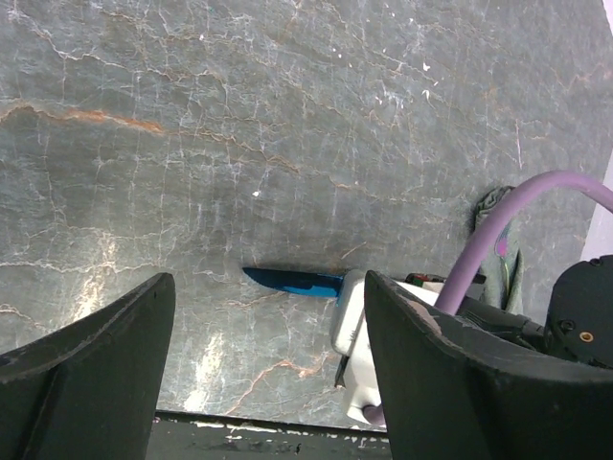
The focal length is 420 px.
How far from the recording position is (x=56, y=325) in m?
0.216

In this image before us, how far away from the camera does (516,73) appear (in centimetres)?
53.0

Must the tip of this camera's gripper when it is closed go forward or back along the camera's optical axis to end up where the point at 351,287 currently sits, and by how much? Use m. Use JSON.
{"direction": "forward", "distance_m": 0.063}

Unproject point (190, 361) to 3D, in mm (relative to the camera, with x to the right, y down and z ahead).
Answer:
(-80, 90, 277)

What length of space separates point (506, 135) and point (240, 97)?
39.3cm

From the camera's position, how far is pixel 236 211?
0.285 m

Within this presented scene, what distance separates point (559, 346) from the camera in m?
0.183

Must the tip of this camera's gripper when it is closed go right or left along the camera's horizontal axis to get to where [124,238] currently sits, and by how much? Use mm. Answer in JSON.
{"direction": "left", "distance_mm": 93}

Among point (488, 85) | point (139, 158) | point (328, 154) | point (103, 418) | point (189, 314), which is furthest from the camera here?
point (488, 85)

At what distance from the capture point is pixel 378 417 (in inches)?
7.37

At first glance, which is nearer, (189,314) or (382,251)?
(189,314)

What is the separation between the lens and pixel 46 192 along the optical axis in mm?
204

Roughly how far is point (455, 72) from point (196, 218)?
12.76 inches

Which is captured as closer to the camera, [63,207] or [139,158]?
[63,207]

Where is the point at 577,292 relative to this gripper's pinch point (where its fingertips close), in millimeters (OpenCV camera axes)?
(129, 8, 36)

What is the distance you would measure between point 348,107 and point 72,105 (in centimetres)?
21.0

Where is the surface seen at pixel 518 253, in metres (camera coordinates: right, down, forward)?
(0.275, 0.031, 0.561)

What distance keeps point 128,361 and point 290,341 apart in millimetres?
250

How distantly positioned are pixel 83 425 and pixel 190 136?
8.13 inches

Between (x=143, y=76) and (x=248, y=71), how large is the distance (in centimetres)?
7.3

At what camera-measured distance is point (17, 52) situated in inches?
7.39

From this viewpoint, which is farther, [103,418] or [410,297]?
[410,297]

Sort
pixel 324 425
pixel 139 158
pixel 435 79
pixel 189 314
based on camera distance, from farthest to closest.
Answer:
pixel 435 79, pixel 324 425, pixel 189 314, pixel 139 158

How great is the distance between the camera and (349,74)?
0.338 m

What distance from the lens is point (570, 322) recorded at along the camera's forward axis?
17.8 centimetres

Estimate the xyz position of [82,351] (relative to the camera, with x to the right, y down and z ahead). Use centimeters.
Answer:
(-4.4, 2.4, 7.7)

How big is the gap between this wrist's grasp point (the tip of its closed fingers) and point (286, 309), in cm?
18.6
